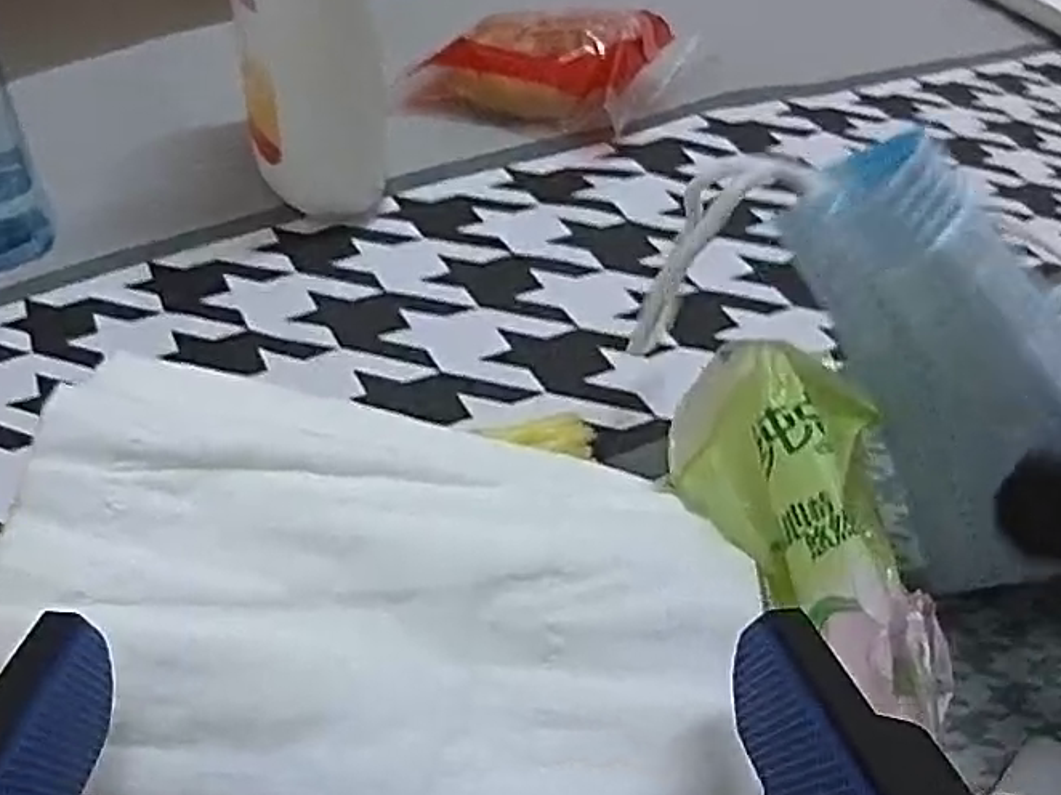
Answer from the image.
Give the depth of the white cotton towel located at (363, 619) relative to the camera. ~13.8 centimetres
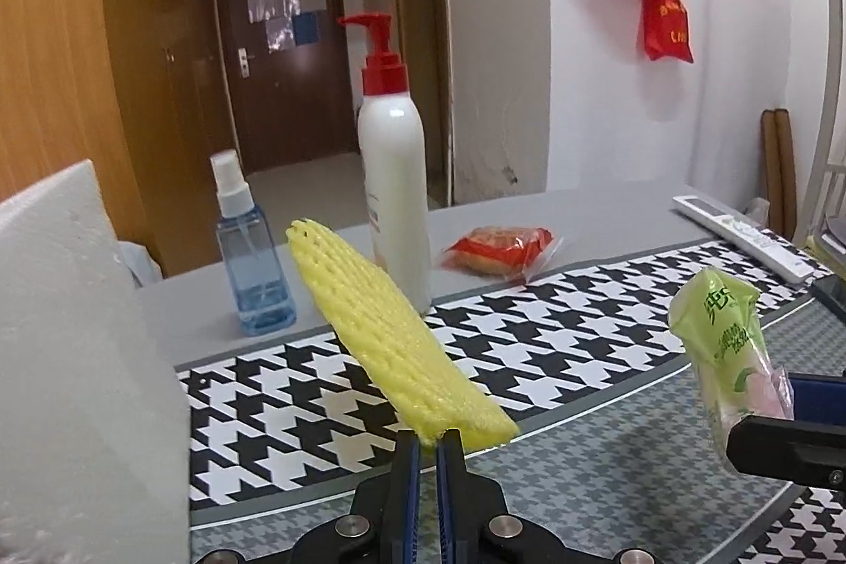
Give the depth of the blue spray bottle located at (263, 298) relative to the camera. ~28.0 centimetres
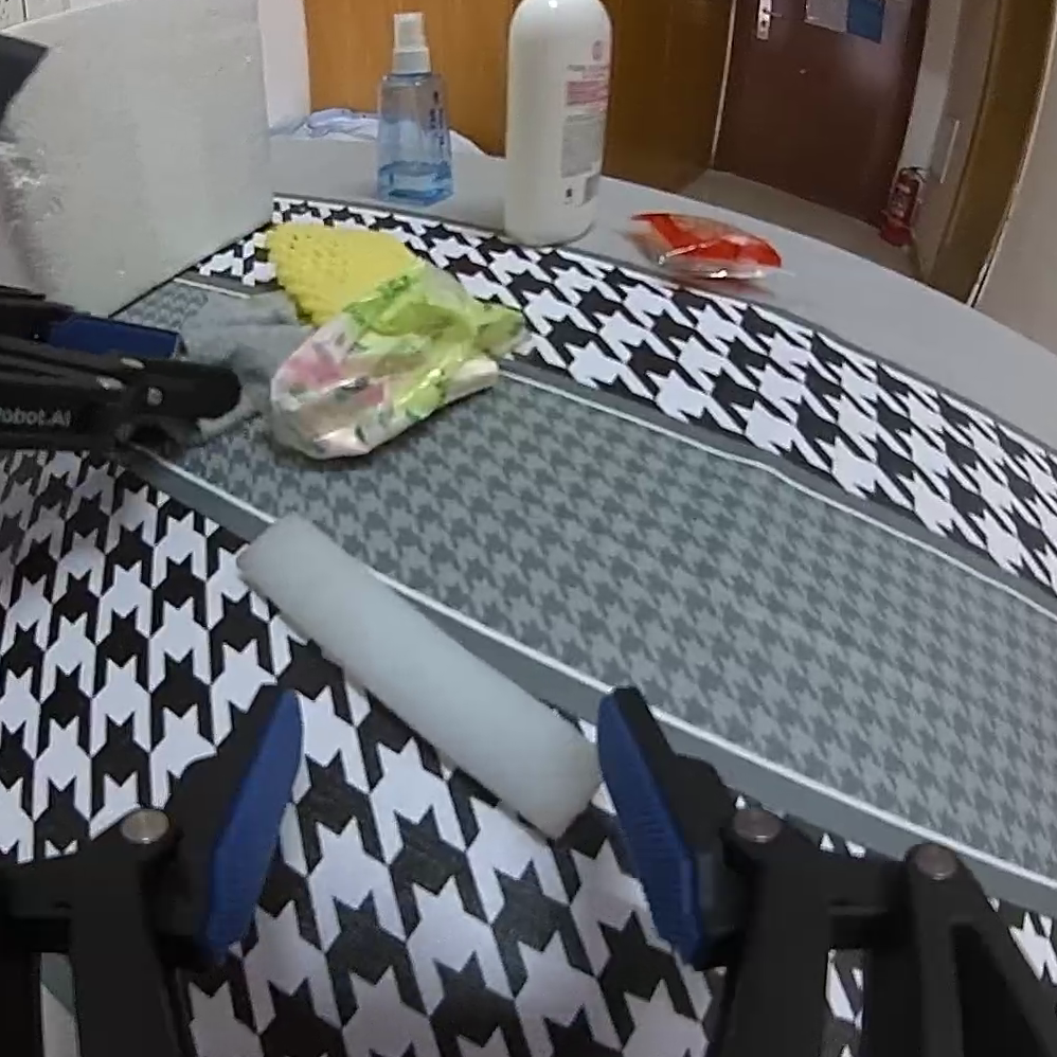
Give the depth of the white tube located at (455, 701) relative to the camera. ~13.5 centimetres
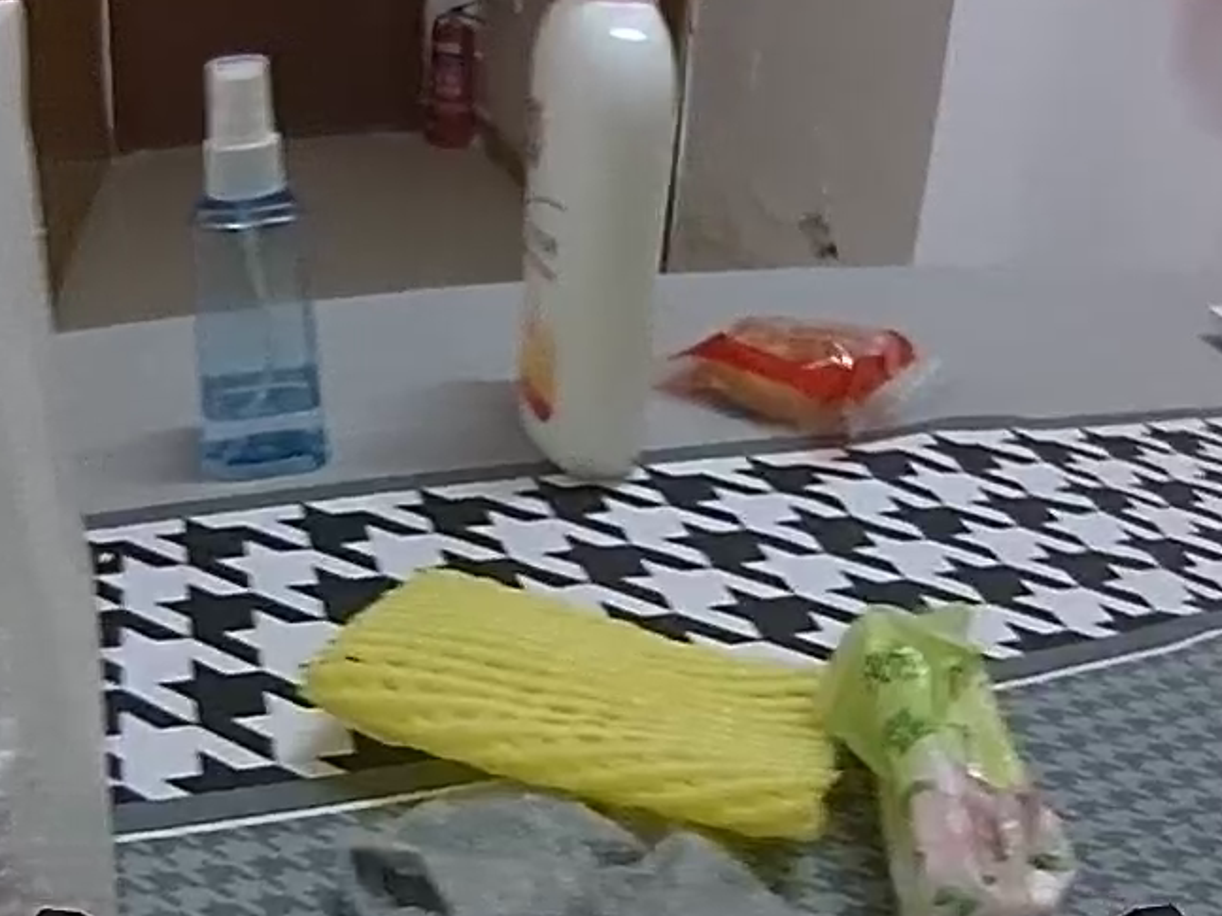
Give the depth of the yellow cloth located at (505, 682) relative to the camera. ~24.8 centimetres
